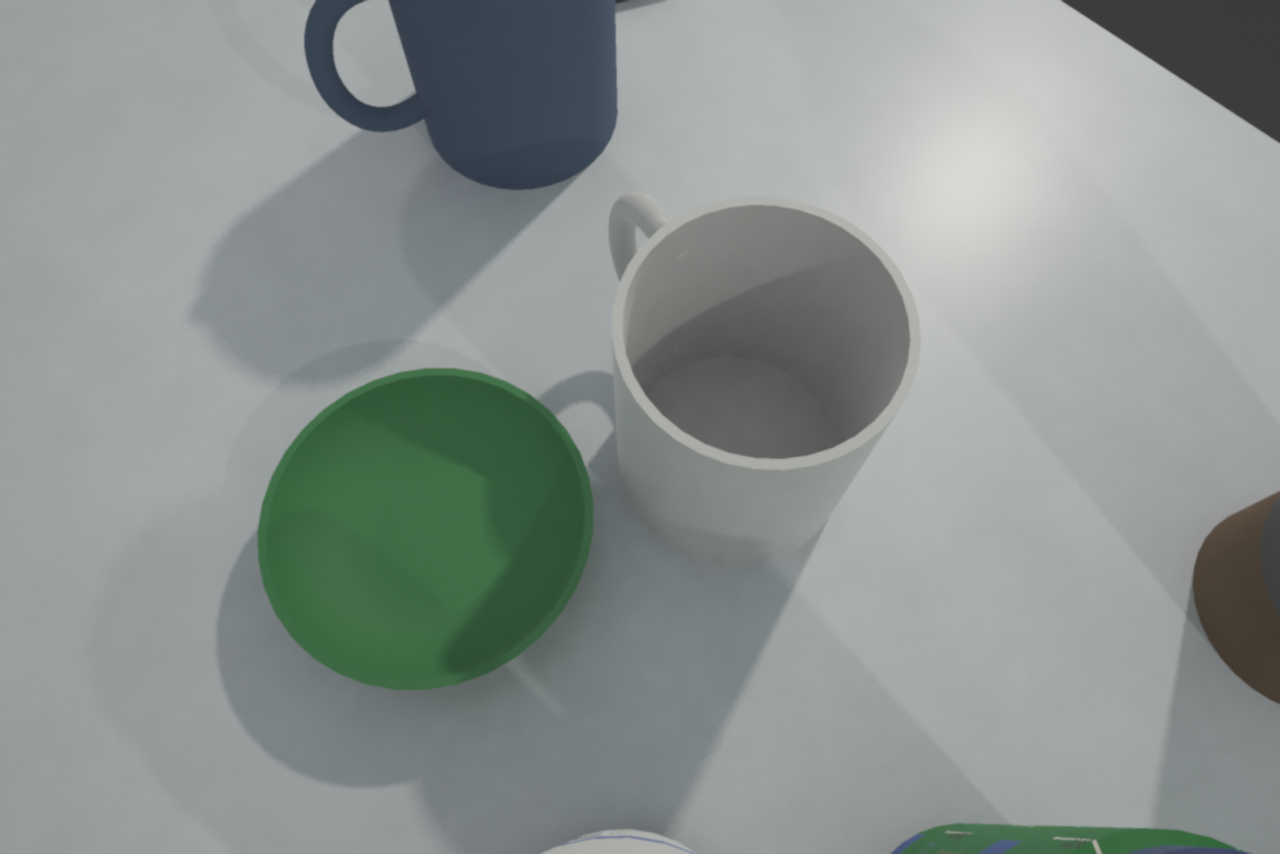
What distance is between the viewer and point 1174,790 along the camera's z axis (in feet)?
1.026

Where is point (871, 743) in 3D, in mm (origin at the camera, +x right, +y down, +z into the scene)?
(78, 107, 318)

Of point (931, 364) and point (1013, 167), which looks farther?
point (1013, 167)

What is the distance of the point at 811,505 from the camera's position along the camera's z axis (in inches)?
11.22

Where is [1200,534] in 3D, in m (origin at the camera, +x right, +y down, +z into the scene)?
(0.207, 0.040, 0.346)

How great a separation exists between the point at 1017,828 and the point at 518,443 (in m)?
0.202

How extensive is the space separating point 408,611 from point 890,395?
7.11 inches

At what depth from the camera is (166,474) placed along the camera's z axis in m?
0.353

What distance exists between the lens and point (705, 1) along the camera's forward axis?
445 mm

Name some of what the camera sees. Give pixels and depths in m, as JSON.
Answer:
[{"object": "mug", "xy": [491, 83], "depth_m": 0.345}]

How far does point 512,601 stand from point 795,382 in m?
0.136

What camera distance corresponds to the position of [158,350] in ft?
1.224

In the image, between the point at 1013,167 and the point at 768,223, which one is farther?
the point at 1013,167

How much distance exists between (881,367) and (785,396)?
0.243 feet

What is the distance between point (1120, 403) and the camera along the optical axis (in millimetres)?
367

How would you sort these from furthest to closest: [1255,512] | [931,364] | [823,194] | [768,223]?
1. [823,194]
2. [931,364]
3. [1255,512]
4. [768,223]

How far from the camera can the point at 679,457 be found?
25.8 cm

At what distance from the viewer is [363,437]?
1.130ft
